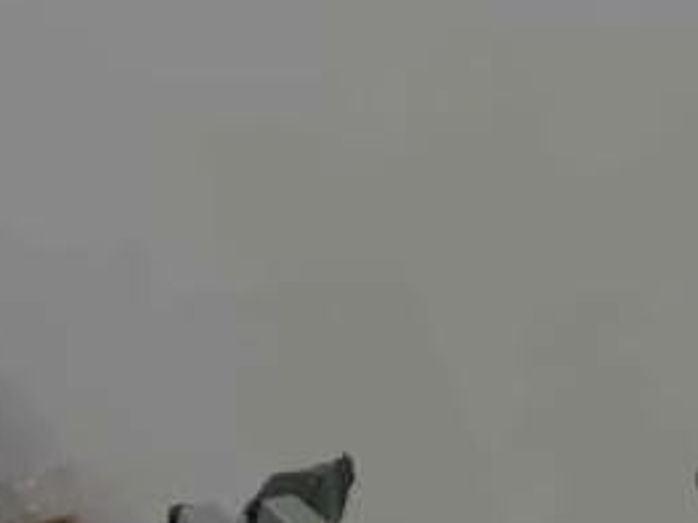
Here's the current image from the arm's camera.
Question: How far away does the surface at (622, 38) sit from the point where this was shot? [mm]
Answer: about 597 millimeters

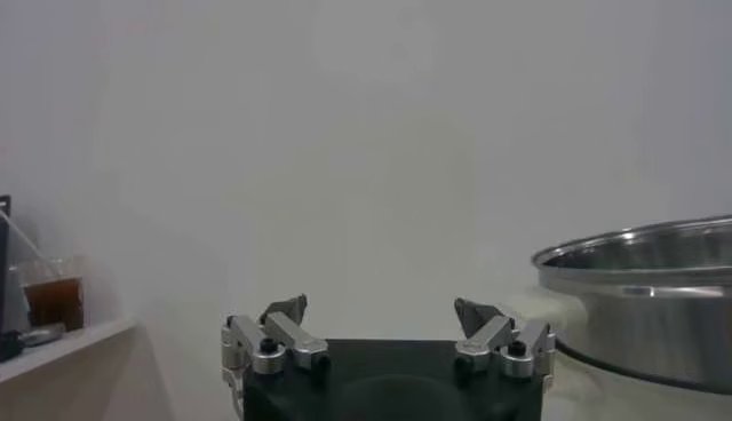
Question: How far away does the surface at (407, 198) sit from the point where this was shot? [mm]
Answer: about 639 millimeters

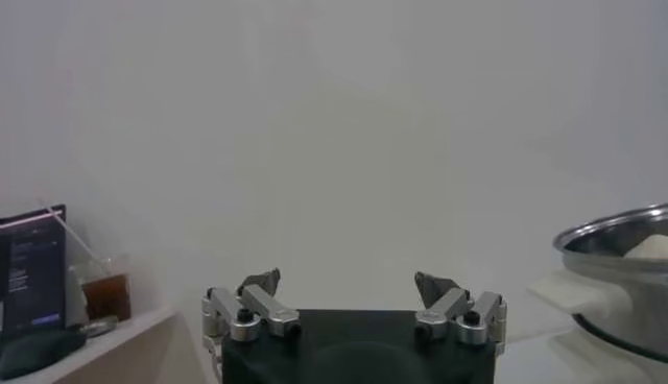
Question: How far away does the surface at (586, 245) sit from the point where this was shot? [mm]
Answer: about 380 millimeters

